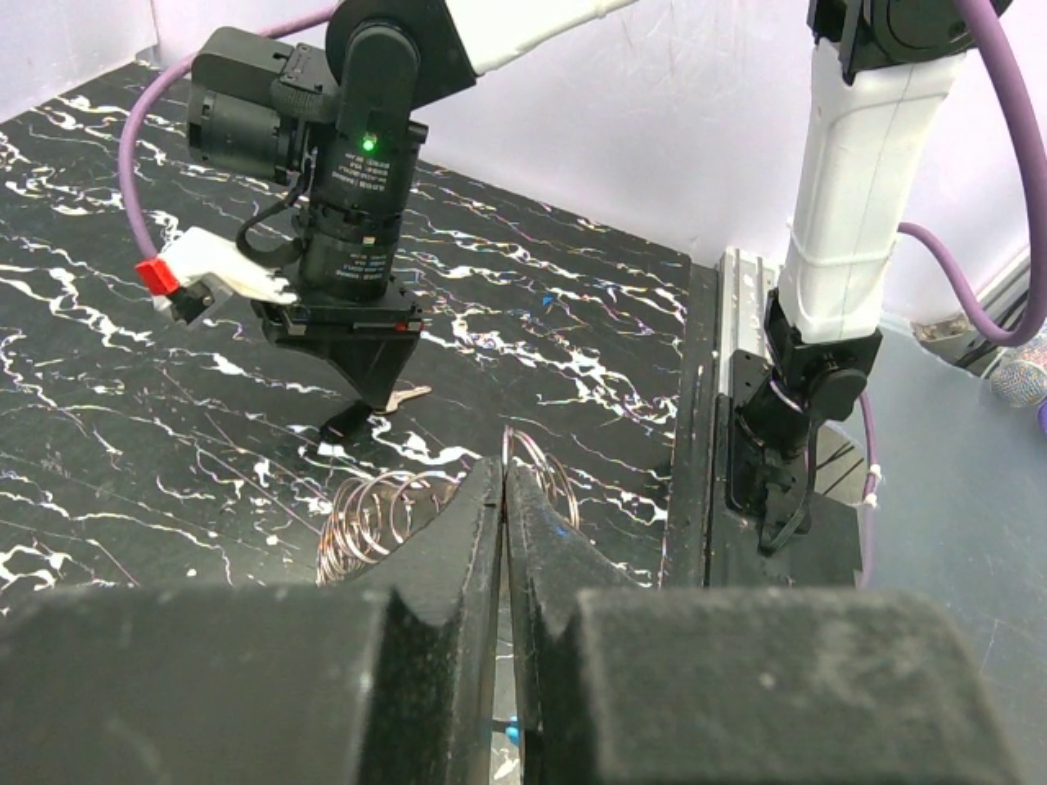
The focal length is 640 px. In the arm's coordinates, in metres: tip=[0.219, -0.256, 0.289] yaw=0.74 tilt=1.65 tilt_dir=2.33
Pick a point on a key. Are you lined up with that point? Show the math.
Key: at (401, 396)
Going straight down, the gripper lands at: (397, 778)
Gap right in the image ≈ -0.033 m
Gap up in the image ≈ 0.265 m
Image right, in the arm's axes = (cos(yaw), sin(yaw)) = (cos(0.74), sin(0.74)) = (0.738, 0.674)
Image up, in the arm's axes = (-sin(yaw), cos(yaw)) = (-0.674, 0.738)
Move = gap right × image right + gap up × image up = -0.033 × (0.738, 0.674) + 0.265 × (-0.674, 0.738) = (-0.203, 0.173) m
New position = tip + move = (0.219, -0.256) + (-0.203, 0.173) = (0.016, -0.083) m
Distance to move = √((-0.203)² + 0.173²) = 0.267 m
Lined up (within 0.02 m)? 0.267 ≥ 0.02, so no
